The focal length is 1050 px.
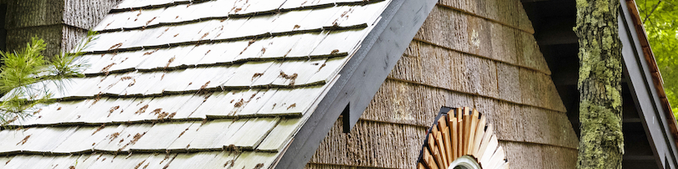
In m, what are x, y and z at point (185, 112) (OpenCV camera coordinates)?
(-0.72, 0.13, 4.90)

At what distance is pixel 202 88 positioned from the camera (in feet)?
16.5

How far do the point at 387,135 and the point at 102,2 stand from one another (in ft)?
6.18

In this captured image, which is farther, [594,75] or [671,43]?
[671,43]

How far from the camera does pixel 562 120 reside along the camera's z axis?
785cm

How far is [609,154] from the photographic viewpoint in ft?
13.6

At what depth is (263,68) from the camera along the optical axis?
5027 mm

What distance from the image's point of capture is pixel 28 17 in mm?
5877

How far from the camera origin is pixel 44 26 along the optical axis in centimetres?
582

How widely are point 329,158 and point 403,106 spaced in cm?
82

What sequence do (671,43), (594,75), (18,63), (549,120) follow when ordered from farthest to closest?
1. (671,43)
2. (549,120)
3. (594,75)
4. (18,63)

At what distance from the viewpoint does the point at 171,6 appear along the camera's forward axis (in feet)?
19.8

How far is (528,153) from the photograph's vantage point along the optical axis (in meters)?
7.27

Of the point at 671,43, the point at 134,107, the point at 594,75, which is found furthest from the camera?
the point at 671,43

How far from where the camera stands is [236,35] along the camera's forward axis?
5445 millimetres

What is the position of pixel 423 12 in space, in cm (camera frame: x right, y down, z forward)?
(43, -37, 560)

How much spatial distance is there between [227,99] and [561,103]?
364 cm

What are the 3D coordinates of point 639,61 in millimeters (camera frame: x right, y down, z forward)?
(1949, -149, 7375)

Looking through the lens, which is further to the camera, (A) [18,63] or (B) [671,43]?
(B) [671,43]

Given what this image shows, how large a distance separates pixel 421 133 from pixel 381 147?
453 millimetres

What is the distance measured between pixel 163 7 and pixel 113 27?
316mm

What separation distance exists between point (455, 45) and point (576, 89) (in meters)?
1.69

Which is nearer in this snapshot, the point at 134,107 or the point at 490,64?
the point at 134,107
